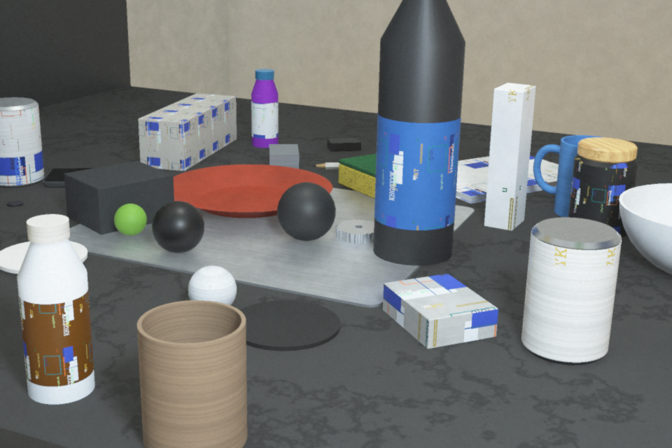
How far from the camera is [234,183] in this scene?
126.1 centimetres

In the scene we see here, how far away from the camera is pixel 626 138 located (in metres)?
3.500

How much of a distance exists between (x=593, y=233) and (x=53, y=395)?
451mm

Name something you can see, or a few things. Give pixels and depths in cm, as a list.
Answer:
- plate (241, 188): 124.6 cm
- ball (178, 227): 98.8 cm

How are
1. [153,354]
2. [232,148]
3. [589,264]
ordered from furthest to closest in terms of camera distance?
[232,148] → [589,264] → [153,354]

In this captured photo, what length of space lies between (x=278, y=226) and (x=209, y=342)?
50.7 centimetres

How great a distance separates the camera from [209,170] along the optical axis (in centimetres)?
127.2

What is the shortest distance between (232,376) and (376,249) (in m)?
0.415

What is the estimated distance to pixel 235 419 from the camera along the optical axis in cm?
64.4

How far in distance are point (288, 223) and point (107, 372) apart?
329 mm

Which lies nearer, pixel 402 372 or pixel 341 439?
pixel 341 439

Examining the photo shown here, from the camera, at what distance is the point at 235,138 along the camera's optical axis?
153.3 cm

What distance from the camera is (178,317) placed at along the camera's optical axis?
67.5 centimetres

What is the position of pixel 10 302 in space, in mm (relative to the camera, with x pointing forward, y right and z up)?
(892, -310, -75)

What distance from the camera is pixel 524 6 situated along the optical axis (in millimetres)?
3611

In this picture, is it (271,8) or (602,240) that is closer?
(602,240)

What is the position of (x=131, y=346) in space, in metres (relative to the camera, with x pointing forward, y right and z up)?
(0.808, -0.177, -0.106)

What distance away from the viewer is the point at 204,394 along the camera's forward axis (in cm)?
62.1
